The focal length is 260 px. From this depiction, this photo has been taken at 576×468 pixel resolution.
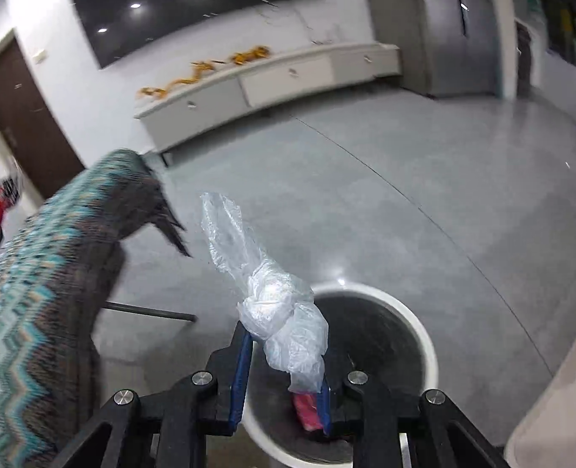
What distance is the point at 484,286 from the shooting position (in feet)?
1.777

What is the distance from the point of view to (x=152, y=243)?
3.242 feet

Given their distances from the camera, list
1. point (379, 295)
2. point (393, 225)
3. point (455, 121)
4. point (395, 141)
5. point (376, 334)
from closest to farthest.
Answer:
1. point (379, 295)
2. point (376, 334)
3. point (393, 225)
4. point (395, 141)
5. point (455, 121)

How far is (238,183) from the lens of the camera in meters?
1.118

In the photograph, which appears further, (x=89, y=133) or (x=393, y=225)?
(x=89, y=133)

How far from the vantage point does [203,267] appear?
32.07 inches

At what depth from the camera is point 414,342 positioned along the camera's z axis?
0.279 metres

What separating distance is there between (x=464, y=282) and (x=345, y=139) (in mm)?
885

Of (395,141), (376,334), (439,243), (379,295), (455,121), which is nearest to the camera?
(379,295)

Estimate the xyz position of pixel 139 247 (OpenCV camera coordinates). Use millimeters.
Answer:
(-635, 43, 992)

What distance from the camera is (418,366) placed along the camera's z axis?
0.867 feet

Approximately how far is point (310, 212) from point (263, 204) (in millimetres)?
197

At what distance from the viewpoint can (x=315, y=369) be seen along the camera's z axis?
0.272 ft

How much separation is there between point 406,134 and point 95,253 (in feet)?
4.378

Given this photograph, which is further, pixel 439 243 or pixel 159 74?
pixel 159 74

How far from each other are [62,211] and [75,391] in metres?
0.317

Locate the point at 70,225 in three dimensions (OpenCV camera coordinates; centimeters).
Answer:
(-26.6, -2.0, 23.9)

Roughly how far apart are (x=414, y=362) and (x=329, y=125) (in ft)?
4.346

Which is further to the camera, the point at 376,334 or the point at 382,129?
the point at 382,129

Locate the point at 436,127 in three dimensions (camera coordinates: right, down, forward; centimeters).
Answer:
(80.5, -60.5, 117.4)

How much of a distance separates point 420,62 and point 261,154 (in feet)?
4.406

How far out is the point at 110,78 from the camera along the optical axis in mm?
1178

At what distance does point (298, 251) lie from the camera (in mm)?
770
